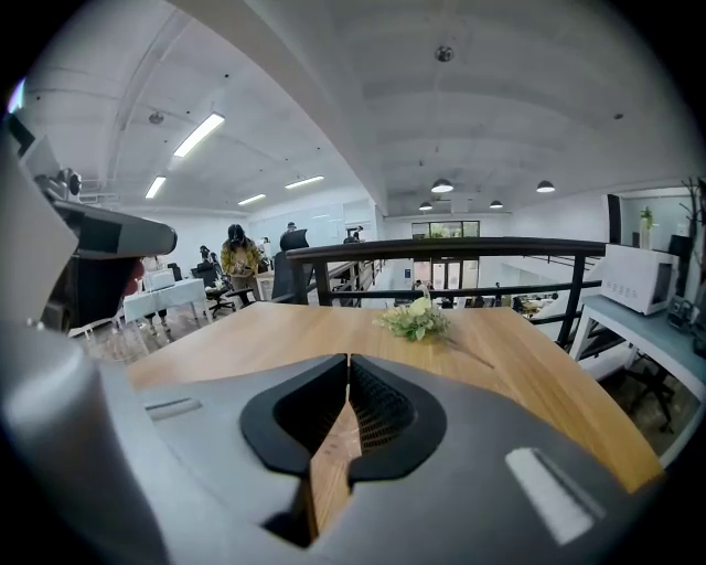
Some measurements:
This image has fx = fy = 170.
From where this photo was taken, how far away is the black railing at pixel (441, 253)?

~66.8 cm

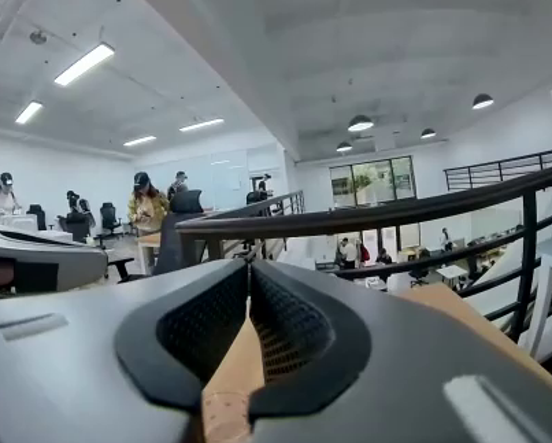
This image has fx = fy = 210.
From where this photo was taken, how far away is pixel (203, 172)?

~587.0 cm

